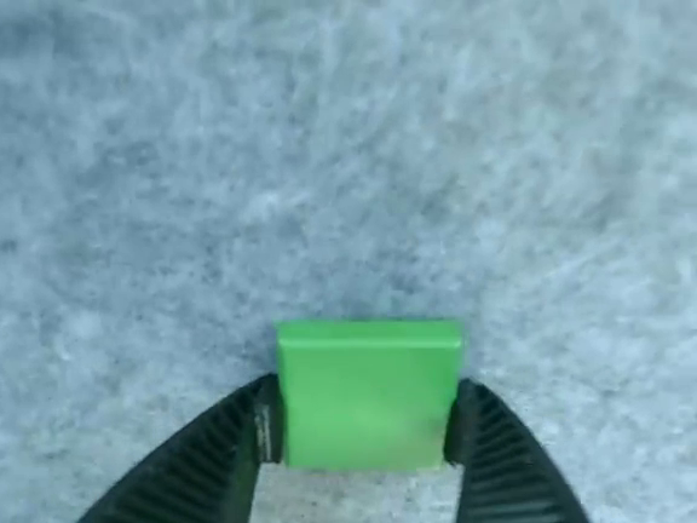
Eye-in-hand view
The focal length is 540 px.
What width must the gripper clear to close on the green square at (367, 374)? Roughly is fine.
Around 3 cm
